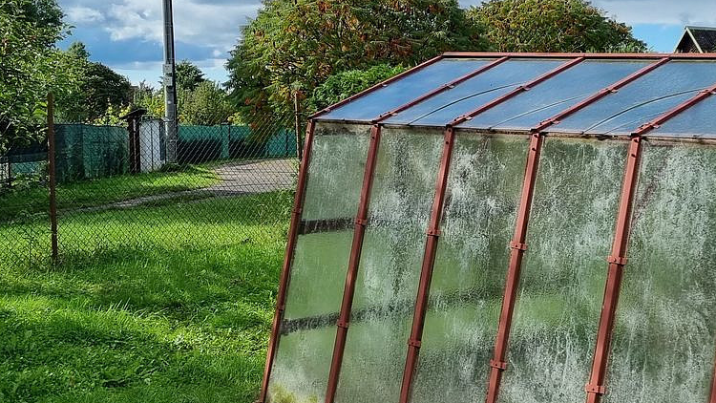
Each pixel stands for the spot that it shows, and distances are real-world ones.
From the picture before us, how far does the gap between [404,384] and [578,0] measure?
93.0ft

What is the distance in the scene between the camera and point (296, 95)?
1197 centimetres

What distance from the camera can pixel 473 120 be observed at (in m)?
5.69

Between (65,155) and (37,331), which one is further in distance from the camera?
(65,155)

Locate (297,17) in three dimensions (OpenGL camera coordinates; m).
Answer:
(-1.56, 4.80, -23.83)

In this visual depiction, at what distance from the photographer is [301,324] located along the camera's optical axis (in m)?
6.52

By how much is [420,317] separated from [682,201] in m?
1.84

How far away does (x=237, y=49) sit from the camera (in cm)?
4073

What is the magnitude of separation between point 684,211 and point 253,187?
1848 centimetres

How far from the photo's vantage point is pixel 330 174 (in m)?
6.49

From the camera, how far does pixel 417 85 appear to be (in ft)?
22.7

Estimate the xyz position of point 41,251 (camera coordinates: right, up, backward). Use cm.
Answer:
(-396, -63, -1171)

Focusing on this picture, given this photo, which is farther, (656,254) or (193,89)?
(193,89)

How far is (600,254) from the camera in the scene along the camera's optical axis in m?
4.74

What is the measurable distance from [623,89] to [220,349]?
14.4 feet

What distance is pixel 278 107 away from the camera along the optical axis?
924 inches

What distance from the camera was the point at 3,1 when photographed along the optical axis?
1070cm

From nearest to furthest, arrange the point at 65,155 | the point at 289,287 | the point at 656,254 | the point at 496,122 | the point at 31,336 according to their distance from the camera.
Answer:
the point at 656,254, the point at 496,122, the point at 289,287, the point at 31,336, the point at 65,155

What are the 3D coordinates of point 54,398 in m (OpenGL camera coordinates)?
(-2.23, -1.45, -6.90)

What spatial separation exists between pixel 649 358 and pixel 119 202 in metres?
15.1

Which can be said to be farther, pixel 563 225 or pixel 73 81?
pixel 73 81

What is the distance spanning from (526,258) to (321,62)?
18.9m

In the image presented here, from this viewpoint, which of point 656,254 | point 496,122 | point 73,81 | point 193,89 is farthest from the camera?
point 193,89
